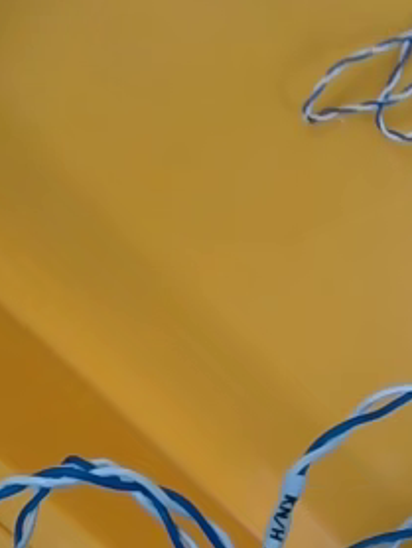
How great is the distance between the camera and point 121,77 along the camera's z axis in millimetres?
247

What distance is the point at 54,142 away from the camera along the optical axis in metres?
0.25

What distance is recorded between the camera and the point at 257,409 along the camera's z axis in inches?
10.80

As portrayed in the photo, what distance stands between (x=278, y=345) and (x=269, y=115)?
0.08 m

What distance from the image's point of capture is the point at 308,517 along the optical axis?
286mm

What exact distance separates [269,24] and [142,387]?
12.8cm

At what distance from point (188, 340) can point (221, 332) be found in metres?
0.01

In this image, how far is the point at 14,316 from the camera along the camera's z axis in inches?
10.54

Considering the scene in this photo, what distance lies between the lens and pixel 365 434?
276 mm

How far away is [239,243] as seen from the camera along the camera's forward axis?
0.849 feet

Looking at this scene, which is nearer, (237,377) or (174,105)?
(174,105)

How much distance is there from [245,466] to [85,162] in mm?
121

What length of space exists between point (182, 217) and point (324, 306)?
56 millimetres

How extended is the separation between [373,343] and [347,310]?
0.050 ft

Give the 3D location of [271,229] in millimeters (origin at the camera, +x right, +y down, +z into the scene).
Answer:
(22, -14, 257)

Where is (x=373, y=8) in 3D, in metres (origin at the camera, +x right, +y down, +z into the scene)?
(0.051, -0.081, 0.238)

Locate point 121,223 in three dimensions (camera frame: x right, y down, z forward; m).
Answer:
(-0.028, -0.016, 0.258)

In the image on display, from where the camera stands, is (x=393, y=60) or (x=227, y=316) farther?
(x=227, y=316)

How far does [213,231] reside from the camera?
258mm

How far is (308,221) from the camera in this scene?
0.838 feet

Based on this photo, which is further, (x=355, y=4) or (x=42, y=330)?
(x=42, y=330)
